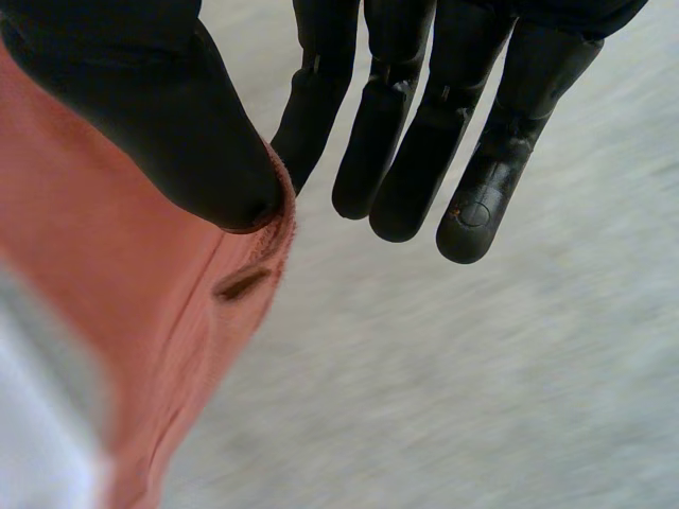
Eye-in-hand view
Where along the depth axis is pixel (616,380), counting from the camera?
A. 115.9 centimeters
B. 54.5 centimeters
B.
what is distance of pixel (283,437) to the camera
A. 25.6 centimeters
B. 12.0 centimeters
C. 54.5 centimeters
C.
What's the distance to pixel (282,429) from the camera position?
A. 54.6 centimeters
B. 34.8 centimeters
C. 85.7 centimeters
A.
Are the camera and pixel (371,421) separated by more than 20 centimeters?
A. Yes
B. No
A.
